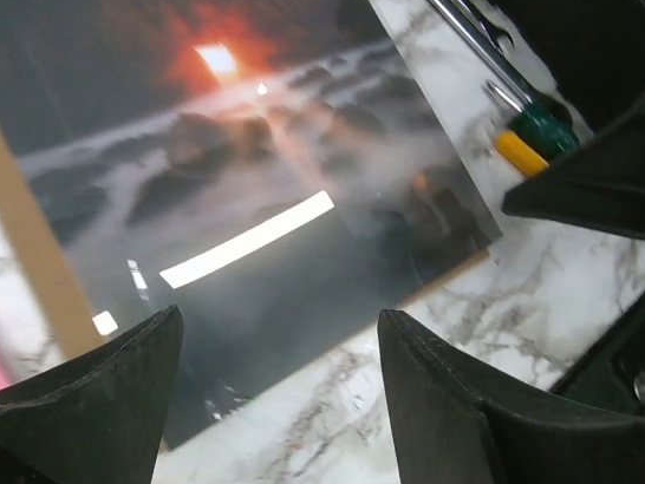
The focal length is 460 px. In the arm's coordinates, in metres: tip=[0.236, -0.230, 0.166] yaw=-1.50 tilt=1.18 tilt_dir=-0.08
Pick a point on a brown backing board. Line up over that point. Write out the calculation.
Brown backing board: pixel (38, 253)
Spot straight below the gripper: (209, 358)
Error right in the picture ≈ -0.100 m
Error up in the picture ≈ 0.055 m
Picture right, in the arm's axes = (cos(yaw), sin(yaw)) = (cos(-1.50), sin(-1.50)) = (0.071, -0.997)
Picture up, in the arm's axes = (-sin(yaw), cos(yaw)) = (0.997, 0.071)
Move = error right × picture right + error up × picture up = -0.100 × (0.071, -0.997) + 0.055 × (0.997, 0.071) = (0.048, 0.104) m
Goal = tip + move = (0.236, -0.230) + (0.048, 0.104) = (0.284, -0.126) m
Length of the move = √(0.048² + 0.104²) = 0.115 m
Already lined up (within 0.02 m)? 0.115 ≥ 0.02, so no
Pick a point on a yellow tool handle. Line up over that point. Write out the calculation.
Yellow tool handle: pixel (508, 143)
Spot straight below the gripper: (209, 358)
Error right in the picture ≈ 0.244 m
Error up in the picture ≈ 0.185 m
Picture right, in the arm's axes = (cos(yaw), sin(yaw)) = (cos(-1.50), sin(-1.50)) = (0.071, -0.997)
Picture up, in the arm's axes = (-sin(yaw), cos(yaw)) = (0.997, 0.071)
Move = error right × picture right + error up × picture up = 0.244 × (0.071, -0.997) + 0.185 × (0.997, 0.071) = (0.202, -0.230) m
Goal = tip + move = (0.236, -0.230) + (0.202, -0.230) = (0.438, -0.460) m
Length of the move = √(0.202² + (-0.230)²) = 0.306 m
Already lined up (within 0.02 m)? 0.306 ≥ 0.02, so no
